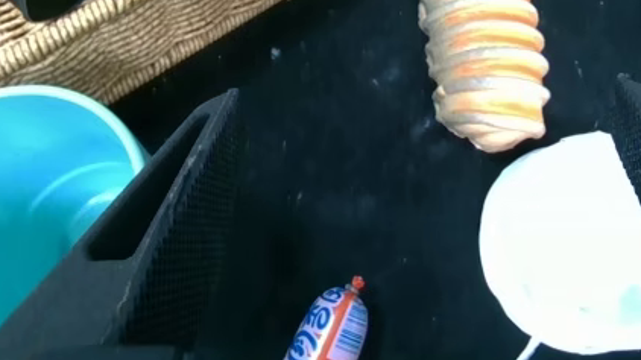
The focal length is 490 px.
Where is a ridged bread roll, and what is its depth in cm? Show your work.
Location: (479, 14)
Edges: (429, 34), (537, 15)
Size in pixels = sqrt((537 - 429)^2 + (34 - 15)^2) = 110 px
Physical size ≈ 5.7 cm
Depth = focal length * physical size / size in pixels = 490 * 5.7 / 110 = 25.4 cm
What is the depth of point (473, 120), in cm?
23.2
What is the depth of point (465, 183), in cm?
25.7
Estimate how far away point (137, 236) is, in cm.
8.1
